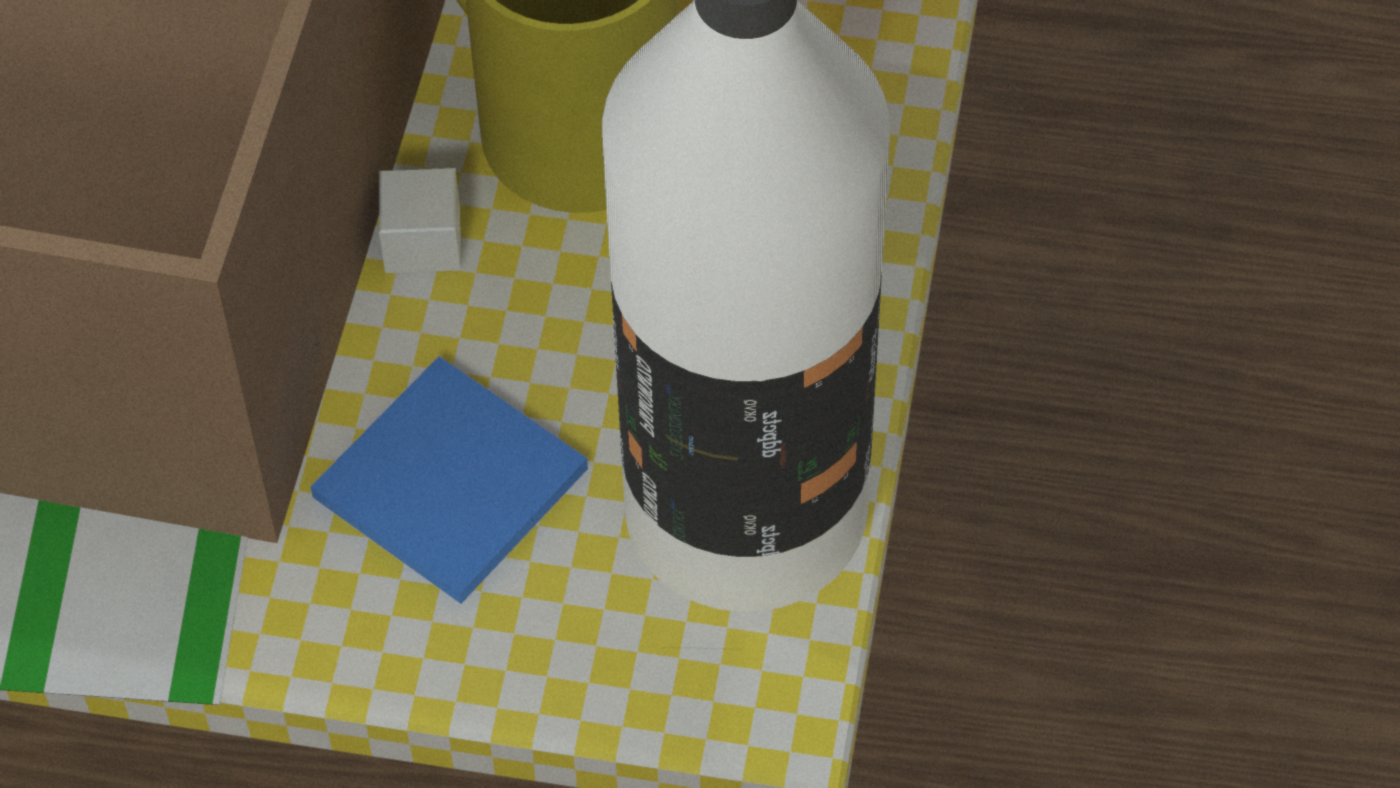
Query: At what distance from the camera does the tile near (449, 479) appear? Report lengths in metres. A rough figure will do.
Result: 1.3 m from the camera.
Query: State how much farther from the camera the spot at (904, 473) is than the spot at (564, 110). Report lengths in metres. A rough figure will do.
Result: About 0.8 m.
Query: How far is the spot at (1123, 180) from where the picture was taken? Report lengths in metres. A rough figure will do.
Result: The spot at (1123, 180) sits about 2.2 m away.
